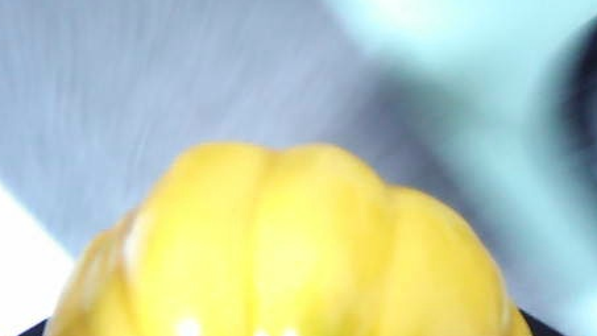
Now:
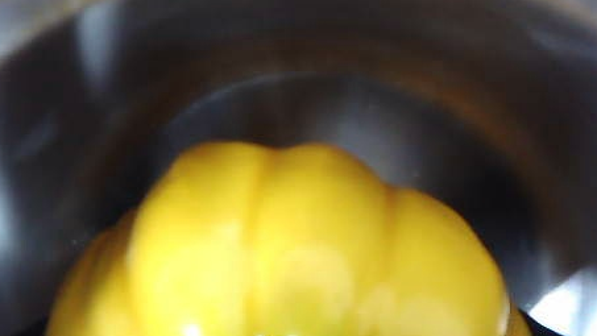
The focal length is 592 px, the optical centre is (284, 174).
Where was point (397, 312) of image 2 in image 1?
moved
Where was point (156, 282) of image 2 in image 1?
moved
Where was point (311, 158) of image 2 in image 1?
moved
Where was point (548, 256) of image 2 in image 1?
out of view
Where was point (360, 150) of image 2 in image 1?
out of view
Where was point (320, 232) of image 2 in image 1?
moved
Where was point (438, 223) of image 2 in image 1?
moved
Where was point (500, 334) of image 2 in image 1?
on the gripper
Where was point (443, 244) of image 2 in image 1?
moved
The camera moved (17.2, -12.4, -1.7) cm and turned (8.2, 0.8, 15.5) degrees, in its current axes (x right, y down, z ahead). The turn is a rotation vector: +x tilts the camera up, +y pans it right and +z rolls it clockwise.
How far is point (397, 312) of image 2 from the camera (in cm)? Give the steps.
Same point in image 1: it moved, so can't triangulate
Estimated depth ≈ 7.3 cm
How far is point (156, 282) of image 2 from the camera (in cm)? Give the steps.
Same point in image 1: it moved, so can't triangulate
Estimated depth ≈ 7.3 cm
